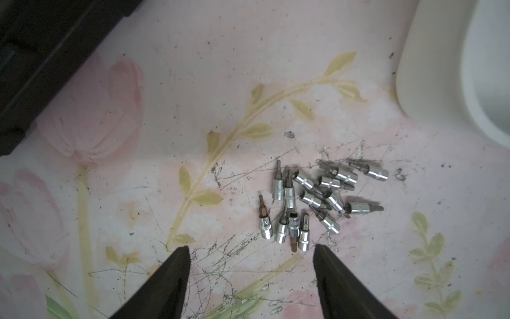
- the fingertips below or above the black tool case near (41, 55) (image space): below
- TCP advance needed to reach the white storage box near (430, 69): 6 cm
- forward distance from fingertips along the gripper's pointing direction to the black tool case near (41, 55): 7 cm
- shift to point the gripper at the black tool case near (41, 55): 14 cm to the left; 9 cm up
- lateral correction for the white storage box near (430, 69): 11 cm to the right
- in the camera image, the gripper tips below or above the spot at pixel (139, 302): above
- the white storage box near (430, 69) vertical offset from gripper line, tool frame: 8 cm up
